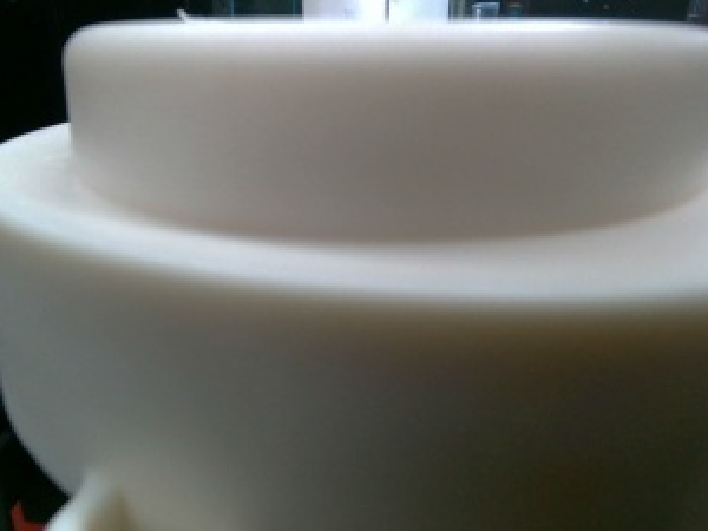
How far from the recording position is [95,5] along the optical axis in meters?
1.164

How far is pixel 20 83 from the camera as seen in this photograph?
1167mm

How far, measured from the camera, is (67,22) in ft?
3.901

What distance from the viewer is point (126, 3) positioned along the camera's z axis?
1.152 metres

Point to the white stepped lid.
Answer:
(392, 272)

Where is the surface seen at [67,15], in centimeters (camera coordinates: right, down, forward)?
(-69.7, -61.0, 118.2)

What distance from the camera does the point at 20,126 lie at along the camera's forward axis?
1181 mm

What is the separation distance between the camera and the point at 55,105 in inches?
49.27

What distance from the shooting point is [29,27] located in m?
1.165

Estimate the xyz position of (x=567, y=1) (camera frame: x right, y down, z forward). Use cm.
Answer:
(63.8, -79.4, 157.6)

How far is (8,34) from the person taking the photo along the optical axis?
3.690ft
